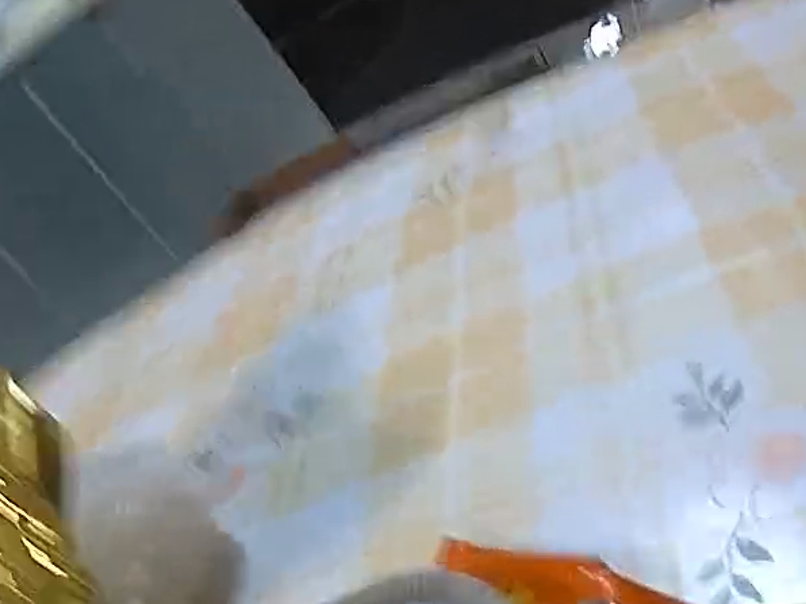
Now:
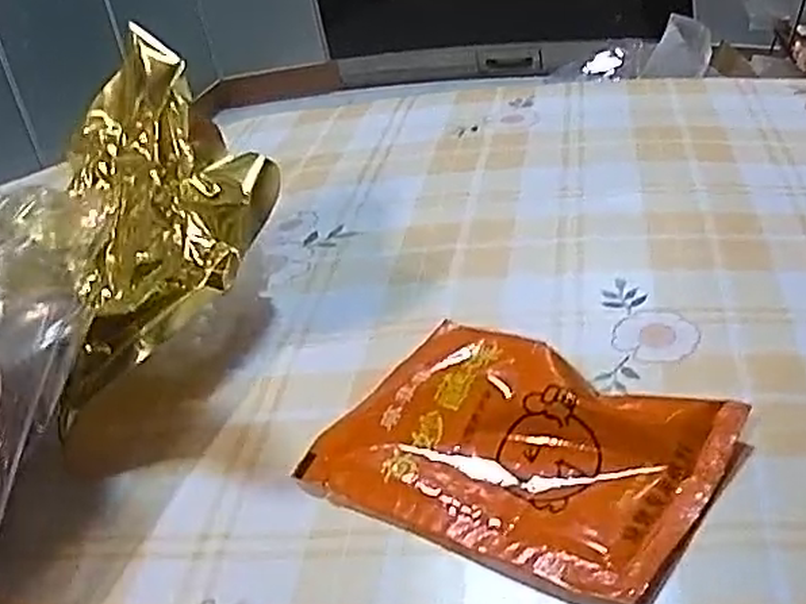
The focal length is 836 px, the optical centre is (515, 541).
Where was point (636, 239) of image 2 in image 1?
[699, 282]
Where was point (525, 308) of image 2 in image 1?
[564, 462]
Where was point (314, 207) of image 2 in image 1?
[270, 371]
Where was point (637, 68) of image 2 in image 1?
[637, 29]
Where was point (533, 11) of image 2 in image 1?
[516, 12]
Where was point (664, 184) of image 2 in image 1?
[711, 175]
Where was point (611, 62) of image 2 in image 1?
[610, 33]
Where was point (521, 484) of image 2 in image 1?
out of view
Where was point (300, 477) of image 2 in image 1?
out of view
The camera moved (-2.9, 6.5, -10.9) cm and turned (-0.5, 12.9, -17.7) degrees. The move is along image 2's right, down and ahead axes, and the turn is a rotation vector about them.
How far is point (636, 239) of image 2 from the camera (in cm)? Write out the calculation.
In image 1: (699, 282)
Lens distortion: too large to triangulate
Estimated depth: about 32.7 cm
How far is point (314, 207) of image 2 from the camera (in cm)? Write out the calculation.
In image 1: (270, 371)
Lens distortion: too large to triangulate
Estimated depth: about 38.4 cm
